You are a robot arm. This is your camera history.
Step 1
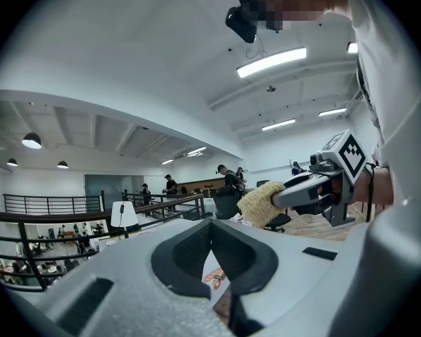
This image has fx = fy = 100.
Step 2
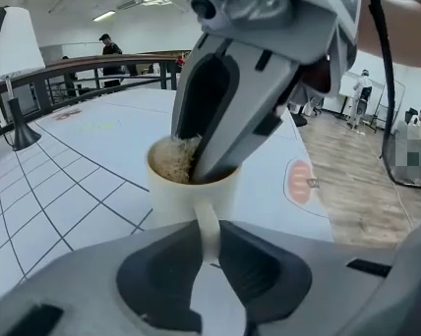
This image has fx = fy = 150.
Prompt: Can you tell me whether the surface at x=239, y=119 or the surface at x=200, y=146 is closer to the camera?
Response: The surface at x=239, y=119

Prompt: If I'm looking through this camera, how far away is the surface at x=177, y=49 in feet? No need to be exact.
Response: ~13 ft

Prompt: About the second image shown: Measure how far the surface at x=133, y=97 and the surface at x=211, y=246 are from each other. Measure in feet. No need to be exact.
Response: ~3 ft

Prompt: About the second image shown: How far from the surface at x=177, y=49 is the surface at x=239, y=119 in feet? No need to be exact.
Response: ~18 ft

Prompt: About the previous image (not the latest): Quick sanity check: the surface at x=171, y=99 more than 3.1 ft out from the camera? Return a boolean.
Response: True

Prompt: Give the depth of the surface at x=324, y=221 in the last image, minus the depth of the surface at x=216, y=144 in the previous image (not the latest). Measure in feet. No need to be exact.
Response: -9 ft

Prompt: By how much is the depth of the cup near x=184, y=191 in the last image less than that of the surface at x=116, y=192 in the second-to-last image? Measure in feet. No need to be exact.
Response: 13 ft

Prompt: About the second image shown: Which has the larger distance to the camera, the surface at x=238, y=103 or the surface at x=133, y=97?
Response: The surface at x=133, y=97

